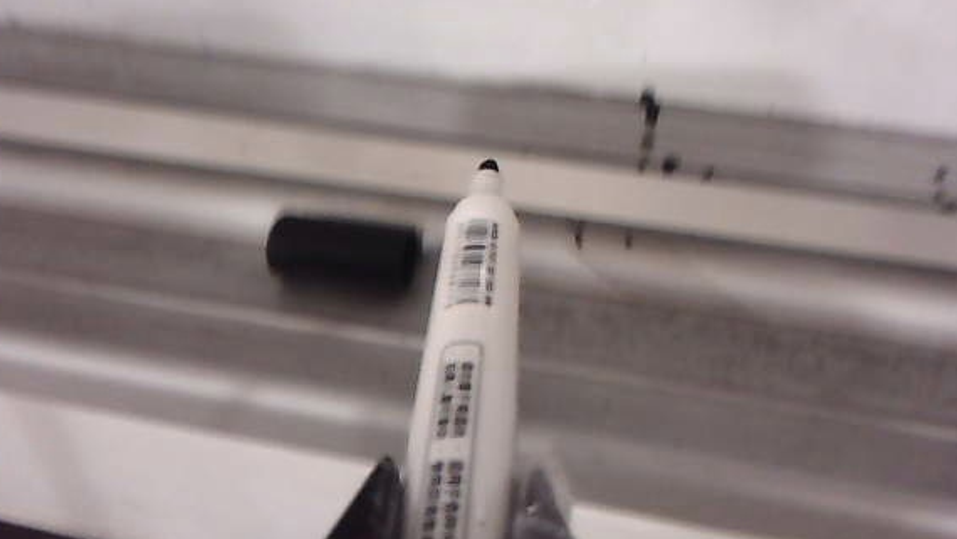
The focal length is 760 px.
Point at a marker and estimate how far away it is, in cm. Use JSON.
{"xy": [462, 440], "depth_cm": 9.9}
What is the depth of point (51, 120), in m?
0.206
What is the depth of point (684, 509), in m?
0.135
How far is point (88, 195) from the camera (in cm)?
19.7
